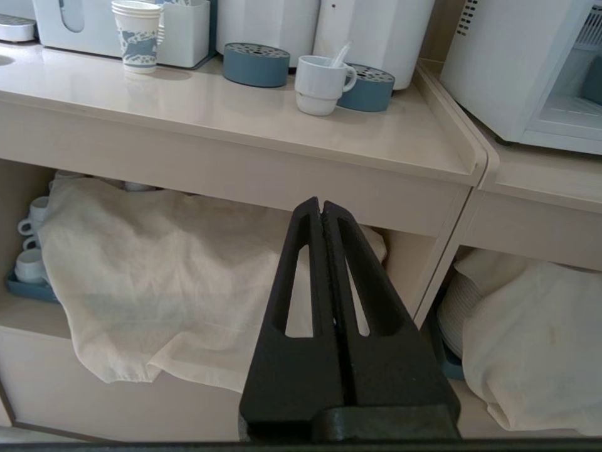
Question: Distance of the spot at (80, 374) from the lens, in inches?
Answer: about 33.4 in

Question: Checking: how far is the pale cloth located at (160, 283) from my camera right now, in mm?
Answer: about 809 mm

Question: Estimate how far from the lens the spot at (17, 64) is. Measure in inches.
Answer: about 24.4 in

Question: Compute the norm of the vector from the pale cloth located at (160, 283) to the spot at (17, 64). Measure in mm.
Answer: about 440 mm

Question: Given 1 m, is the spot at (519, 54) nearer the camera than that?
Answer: yes

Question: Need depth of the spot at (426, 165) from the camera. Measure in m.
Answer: about 0.534 m

